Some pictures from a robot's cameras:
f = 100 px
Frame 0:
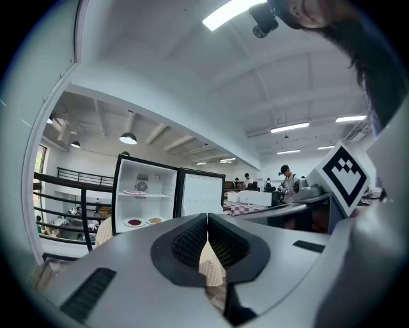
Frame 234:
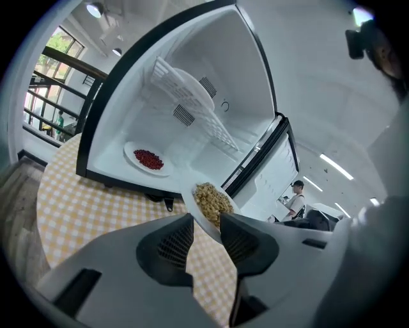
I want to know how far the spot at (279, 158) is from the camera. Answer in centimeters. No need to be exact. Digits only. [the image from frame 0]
476
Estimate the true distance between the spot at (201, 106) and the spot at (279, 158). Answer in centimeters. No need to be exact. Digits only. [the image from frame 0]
520
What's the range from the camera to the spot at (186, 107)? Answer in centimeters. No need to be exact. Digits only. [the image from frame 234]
30
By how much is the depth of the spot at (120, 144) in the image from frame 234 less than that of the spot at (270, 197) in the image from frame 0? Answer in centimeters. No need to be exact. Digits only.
125
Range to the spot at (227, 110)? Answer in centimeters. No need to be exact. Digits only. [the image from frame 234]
43
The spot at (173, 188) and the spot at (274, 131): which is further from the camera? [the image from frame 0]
spot at (274, 131)
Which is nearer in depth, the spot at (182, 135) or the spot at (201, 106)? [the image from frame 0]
spot at (201, 106)
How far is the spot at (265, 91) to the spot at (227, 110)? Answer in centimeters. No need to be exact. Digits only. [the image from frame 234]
21
